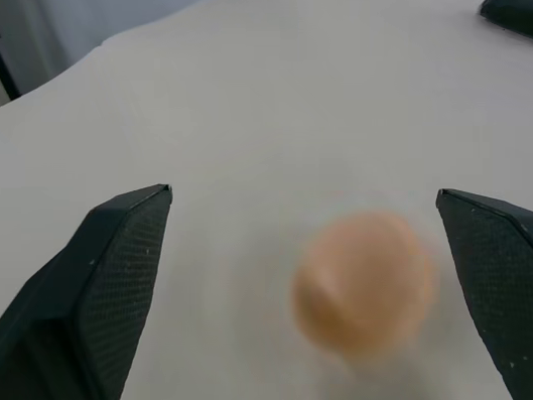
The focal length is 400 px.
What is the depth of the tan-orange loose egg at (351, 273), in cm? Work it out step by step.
Real size ≈ 4.4 cm
Opposite edges: (319, 234), (406, 339)
Apparent size = sqrt((406 - 319)^2 + (339 - 234)^2) = 136 px
Distance from the camera = focal length * real size / apparent size = 400 * 4.4 / 136 = 12.9 cm
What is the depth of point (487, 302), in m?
0.080
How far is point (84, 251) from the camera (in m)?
0.065
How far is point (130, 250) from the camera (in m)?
0.075
